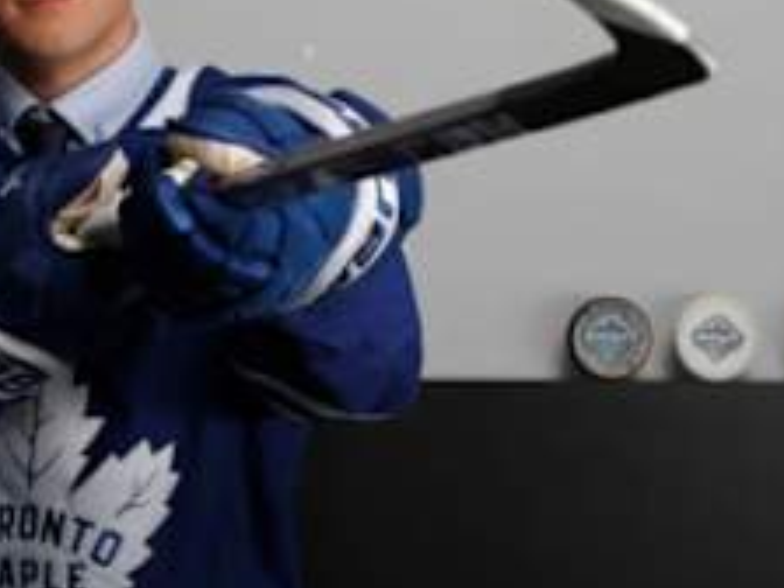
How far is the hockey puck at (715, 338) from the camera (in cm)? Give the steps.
Endpoints: (715, 294), (715, 382)
Physical size ≈ 7.9 cm
Size in pixels = 382 − 294 = 88 px
Focal length ≈ 2810 px
Distance = focal length × physical size / size in pixels = 2810 × 7.9 / 88 = 252.3 cm
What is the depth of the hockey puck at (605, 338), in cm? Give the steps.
Endpoints: (565, 338), (655, 338)
Physical size ≈ 8.1 cm
Size in pixels = 655 − 565 = 90 px
Distance = focal length × physical size / size in pixels = 2810 × 8.1 / 90 = 252.9 cm
